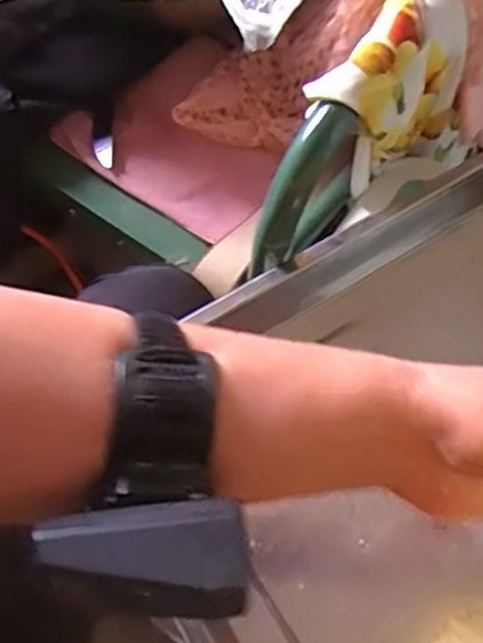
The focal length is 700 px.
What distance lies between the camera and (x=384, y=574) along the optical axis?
21.55 inches

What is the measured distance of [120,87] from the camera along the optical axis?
2.010ft

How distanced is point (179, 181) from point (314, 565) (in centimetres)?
32.3

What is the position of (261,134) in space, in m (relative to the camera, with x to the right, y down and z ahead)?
(0.017, -0.159, 0.578)

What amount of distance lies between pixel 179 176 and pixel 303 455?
36.5cm

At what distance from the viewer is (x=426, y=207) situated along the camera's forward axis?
1.634 ft

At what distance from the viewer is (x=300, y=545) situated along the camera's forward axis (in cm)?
54.8

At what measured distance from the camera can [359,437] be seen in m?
0.288

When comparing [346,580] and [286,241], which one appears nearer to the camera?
[286,241]

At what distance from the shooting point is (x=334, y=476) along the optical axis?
0.299 meters

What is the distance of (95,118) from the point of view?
62.9 centimetres

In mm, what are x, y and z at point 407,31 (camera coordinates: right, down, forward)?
(108, -188, 432)

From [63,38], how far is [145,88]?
3.50 inches

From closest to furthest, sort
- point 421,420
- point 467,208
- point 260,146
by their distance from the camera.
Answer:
point 421,420 < point 467,208 < point 260,146

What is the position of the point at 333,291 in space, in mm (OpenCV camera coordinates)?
(64, -22, 485)

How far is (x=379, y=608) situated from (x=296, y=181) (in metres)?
0.330

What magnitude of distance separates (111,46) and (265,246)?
0.236m

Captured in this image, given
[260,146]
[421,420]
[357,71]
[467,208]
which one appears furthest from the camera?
[260,146]

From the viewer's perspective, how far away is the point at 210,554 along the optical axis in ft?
0.807

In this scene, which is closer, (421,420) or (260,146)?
(421,420)

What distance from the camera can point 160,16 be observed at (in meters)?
0.511

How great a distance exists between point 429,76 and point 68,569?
366 millimetres

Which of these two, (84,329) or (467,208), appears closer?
(84,329)
